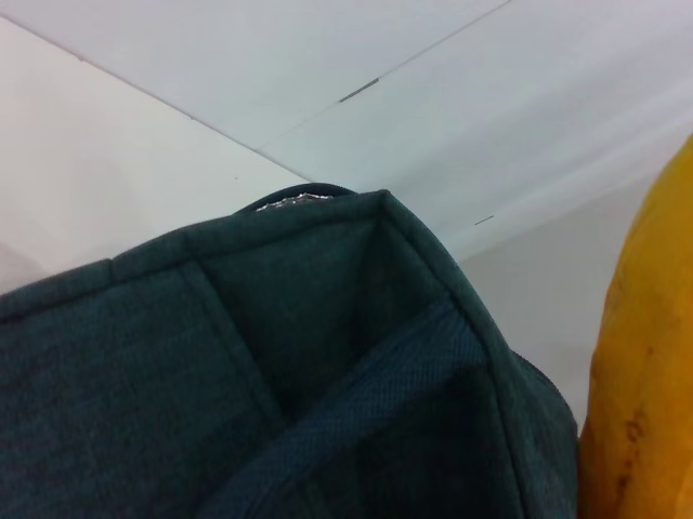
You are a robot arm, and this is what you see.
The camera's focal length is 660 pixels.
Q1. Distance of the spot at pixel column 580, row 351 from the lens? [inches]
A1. around 59in

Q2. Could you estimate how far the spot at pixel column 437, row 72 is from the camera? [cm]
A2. around 63cm

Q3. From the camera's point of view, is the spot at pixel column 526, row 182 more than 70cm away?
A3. yes

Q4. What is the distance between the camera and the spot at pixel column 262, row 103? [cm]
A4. around 56cm

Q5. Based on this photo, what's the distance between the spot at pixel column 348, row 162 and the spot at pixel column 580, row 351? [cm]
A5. around 97cm

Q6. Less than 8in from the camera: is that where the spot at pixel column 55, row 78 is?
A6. no

